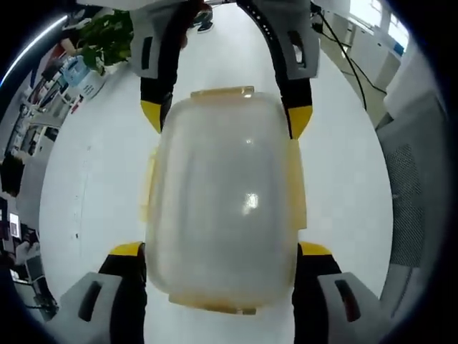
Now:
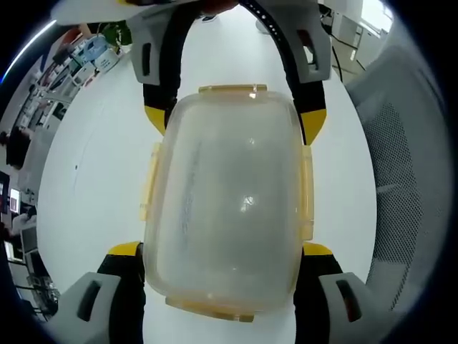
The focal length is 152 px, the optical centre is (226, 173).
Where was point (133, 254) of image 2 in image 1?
on the gripper
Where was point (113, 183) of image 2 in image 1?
hidden
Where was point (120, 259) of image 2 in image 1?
on the gripper
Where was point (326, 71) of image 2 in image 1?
on the gripper
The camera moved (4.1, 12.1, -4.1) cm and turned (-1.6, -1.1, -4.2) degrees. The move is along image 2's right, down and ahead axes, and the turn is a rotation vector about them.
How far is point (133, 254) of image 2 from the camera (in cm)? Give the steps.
Same point in image 1: it moves with the camera, so can't triangulate
Estimated depth ≈ 7.4 cm
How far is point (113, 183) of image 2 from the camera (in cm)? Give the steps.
Same point in image 1: hidden, so can't triangulate
Estimated depth ≈ 19.8 cm
